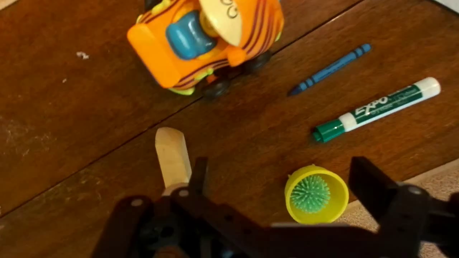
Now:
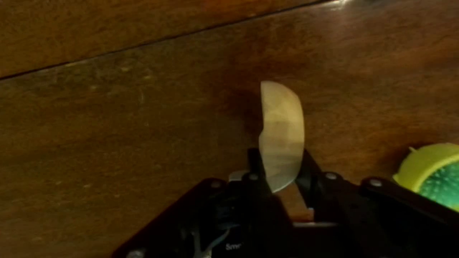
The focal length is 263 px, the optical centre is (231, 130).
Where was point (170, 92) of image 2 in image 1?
[115, 187]
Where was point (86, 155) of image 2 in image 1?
[76, 244]
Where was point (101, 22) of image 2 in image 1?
[61, 160]
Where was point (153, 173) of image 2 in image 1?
hidden
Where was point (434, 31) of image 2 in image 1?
[259, 102]
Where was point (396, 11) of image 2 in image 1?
[229, 100]
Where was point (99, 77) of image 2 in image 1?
[69, 191]
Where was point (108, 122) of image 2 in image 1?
[83, 217]
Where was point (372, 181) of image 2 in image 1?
on the gripper
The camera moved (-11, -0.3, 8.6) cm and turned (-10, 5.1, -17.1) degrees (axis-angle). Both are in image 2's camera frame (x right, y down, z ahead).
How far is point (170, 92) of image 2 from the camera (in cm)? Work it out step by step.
In image 1: (115, 187)
Lens distortion: small
Corrected for the turn = (115, 187) rotated by (10, -5.1, 17.1) degrees = (82, 101)
Disparity in x = 82 - 170 = -88 px
Pixels from centre = 82 - 231 = -149 px
Depth = (focal length * move right - pixels from centre * move ahead) / disparity = (263 * (-11) - (-149) * 8.6) / (-88) = (-2893 - (-1281.4)) / (-88) = -1611.6 / (-88) = 18.3 cm
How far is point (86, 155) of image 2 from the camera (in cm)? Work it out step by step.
In image 1: (76, 244)
Lens distortion: small
Corrected for the turn = (76, 244) rotated by (10, -5.1, 17.1) degrees = (30, 145)
Disparity in x = 30 - 86 = -56 px
Pixels from centre = 30 - 231 = -201 px
Depth = (focal length * move right - pixels from centre * move ahead) / disparity = (263 * (-11) - (-201) * 8.6) / (-56) = (-2893 - (-1728.6)) / (-56) = -1164.4 / (-56) = 20.8 cm
